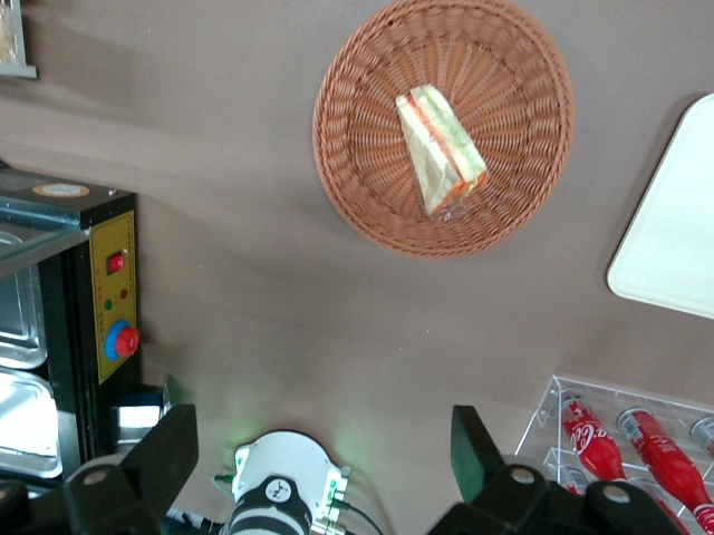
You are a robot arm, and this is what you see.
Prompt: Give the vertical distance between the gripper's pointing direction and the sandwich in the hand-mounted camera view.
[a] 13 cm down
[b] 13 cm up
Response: [b] 13 cm up

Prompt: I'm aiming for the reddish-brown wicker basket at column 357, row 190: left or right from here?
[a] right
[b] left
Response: [a] right

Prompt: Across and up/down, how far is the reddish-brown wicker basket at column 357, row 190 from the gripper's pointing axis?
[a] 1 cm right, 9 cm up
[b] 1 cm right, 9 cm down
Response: [a] 1 cm right, 9 cm up

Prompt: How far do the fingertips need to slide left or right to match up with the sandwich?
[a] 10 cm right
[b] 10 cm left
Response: [a] 10 cm right

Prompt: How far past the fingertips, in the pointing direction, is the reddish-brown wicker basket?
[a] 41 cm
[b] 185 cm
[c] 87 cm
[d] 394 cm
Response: [a] 41 cm

